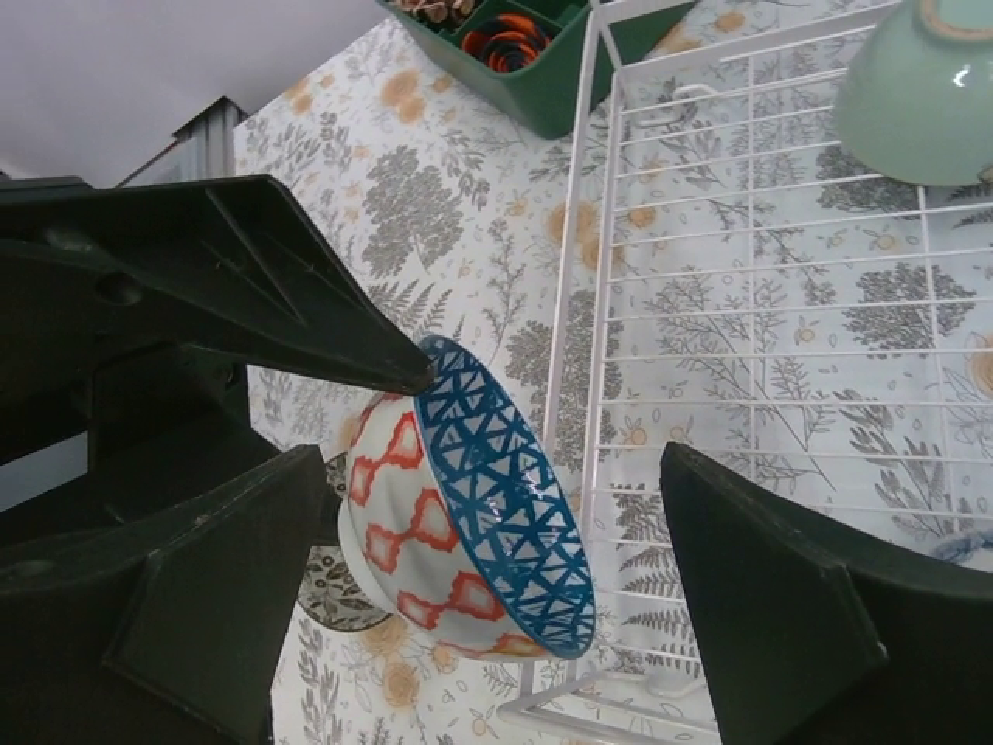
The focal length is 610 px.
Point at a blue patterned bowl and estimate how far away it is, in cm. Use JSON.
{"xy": [505, 500], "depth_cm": 23.2}
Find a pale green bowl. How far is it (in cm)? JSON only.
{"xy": [916, 97], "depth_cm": 29.5}
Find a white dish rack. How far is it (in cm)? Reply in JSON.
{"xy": [795, 298], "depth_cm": 37.4}
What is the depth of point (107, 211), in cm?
14.5
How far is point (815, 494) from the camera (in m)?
0.335
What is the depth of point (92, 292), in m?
0.134
